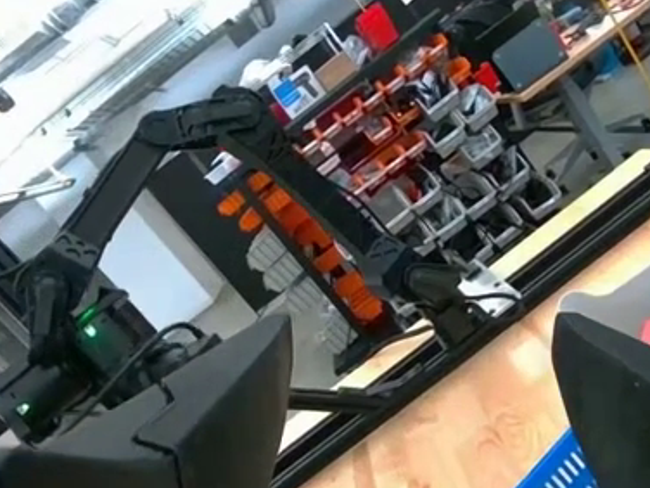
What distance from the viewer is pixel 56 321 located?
0.537 meters

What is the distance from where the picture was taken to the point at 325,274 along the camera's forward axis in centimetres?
285.1

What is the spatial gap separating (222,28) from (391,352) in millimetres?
4501

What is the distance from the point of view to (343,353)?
117.60 inches

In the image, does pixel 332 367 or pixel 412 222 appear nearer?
pixel 412 222

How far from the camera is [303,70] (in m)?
2.237

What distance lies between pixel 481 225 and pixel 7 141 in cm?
369.3

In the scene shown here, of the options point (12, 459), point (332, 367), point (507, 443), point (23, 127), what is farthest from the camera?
point (23, 127)

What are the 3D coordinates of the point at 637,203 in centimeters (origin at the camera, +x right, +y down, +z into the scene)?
(38.4, -5.0, 65.2)

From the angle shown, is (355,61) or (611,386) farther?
(355,61)

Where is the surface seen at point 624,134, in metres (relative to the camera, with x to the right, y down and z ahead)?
(1.772, -0.647, 3.133)

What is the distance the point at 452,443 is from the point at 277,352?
0.527 metres

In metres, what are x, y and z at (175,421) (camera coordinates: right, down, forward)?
(-0.017, 0.020, 0.064)

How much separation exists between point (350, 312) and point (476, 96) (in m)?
1.272

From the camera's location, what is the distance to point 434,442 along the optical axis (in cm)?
58.6

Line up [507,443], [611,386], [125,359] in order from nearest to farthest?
[611,386] → [507,443] → [125,359]

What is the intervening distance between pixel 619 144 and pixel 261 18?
10.258 feet

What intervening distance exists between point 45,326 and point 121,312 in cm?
6.9

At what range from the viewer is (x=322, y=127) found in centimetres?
226.2

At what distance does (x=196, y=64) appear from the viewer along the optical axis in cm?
488.3

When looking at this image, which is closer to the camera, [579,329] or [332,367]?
[579,329]

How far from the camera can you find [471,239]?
2297 millimetres

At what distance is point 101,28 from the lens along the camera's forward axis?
4107mm
